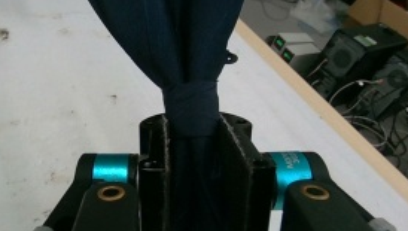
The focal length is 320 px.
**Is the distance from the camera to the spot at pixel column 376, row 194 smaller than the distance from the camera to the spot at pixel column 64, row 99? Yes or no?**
No

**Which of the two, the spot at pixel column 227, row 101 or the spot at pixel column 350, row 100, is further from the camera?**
The spot at pixel column 350, row 100

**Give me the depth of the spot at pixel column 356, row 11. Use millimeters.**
2520 millimeters

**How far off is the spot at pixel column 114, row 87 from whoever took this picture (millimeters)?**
346 millimeters

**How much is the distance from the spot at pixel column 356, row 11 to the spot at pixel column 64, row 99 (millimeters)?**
2627 millimeters

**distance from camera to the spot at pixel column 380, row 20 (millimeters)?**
2425 millimeters

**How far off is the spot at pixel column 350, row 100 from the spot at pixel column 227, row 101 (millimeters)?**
1516 millimeters

